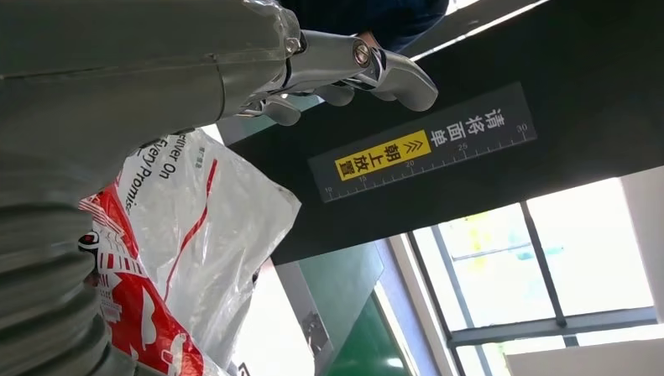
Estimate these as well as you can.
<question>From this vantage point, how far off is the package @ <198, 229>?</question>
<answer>approximately 208 millimetres</answer>
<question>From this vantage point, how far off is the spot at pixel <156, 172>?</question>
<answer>approximately 191 millimetres</answer>
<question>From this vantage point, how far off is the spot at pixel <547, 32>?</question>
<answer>approximately 237 millimetres</answer>
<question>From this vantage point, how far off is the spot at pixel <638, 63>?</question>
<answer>approximately 222 millimetres</answer>
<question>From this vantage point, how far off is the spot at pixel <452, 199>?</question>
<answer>approximately 292 millimetres</answer>
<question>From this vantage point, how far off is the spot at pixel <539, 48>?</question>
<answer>approximately 241 millimetres</answer>
